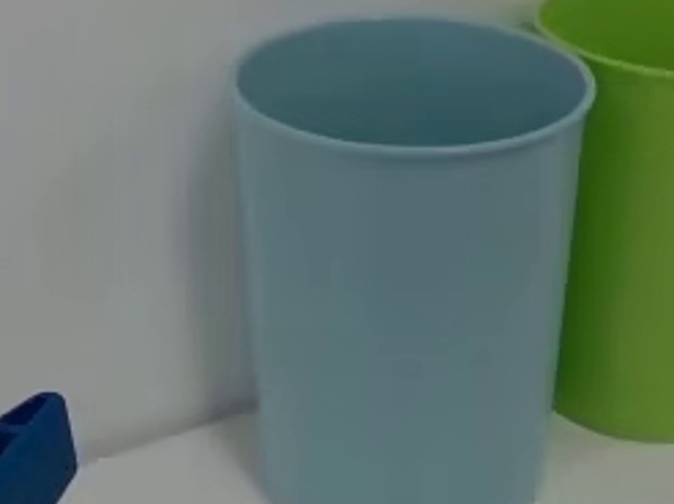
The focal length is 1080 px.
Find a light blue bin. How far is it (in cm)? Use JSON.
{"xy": [407, 232], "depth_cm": 43.3}
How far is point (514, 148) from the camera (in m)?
0.43
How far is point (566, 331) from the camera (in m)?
0.59
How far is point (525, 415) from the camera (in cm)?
51.5
